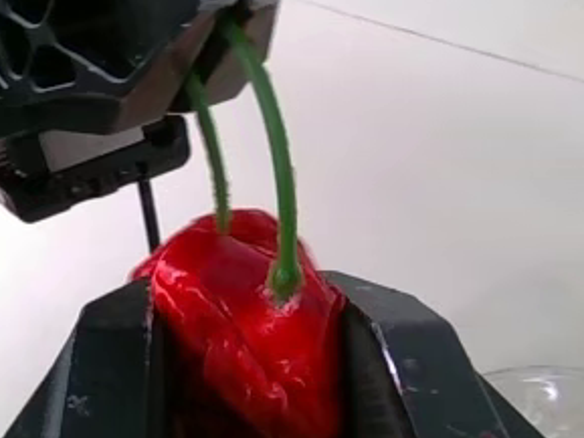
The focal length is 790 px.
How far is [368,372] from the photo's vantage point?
0.075 metres

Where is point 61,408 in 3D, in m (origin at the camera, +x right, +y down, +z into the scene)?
(-0.019, 0.016, 0.065)

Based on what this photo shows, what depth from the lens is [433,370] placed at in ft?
0.234

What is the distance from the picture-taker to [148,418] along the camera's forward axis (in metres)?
0.064

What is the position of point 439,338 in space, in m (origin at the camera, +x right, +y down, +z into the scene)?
(0.013, 0.011, 0.075)

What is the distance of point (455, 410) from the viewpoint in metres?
0.067

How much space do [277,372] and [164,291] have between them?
0.048 ft

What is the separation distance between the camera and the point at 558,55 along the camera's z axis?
44.8cm

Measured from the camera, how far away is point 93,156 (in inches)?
6.21

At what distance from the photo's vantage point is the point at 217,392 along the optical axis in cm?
7.7

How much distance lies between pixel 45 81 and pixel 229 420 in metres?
0.047

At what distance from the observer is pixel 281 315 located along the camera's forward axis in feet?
0.263

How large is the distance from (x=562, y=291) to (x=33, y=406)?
0.291 metres

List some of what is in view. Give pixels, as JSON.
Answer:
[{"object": "green stem", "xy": [273, 138]}]

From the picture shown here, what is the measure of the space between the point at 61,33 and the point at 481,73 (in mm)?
399
